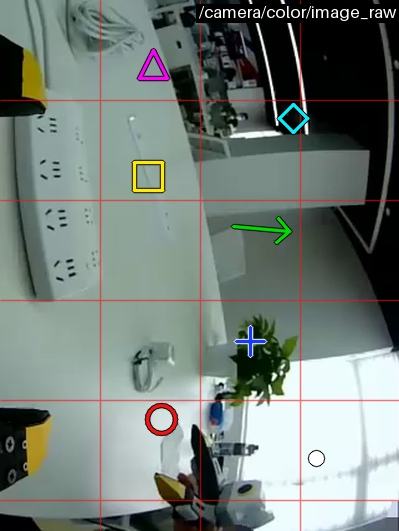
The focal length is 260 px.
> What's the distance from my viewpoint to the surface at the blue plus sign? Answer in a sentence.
The surface at the blue plus sign appears at a camera distance of 93.1 centimetres.
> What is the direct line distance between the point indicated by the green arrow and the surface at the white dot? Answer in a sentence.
The distance of the point indicated by the green arrow from the surface at the white dot is about 298.6 centimetres.
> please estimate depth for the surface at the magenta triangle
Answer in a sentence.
In camera coordinates, the surface at the magenta triangle has a depth of 60.7 centimetres.
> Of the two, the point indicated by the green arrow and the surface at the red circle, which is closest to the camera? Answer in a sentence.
The nearer to the camera, of the point indicated by the green arrow and the surface at the red circle, is the surface at the red circle.
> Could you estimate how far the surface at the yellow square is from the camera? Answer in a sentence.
The surface at the yellow square sits 50.4 centimetres from the camera.
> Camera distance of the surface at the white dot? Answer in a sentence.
The depth of the surface at the white dot is 159.5 centimetres.
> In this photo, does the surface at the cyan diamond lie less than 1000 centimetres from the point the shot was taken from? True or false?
True
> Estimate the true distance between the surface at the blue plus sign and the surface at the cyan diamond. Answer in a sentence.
Measured in 3D, the distance from the surface at the blue plus sign to the surface at the cyan diamond is 550.2 centimetres.
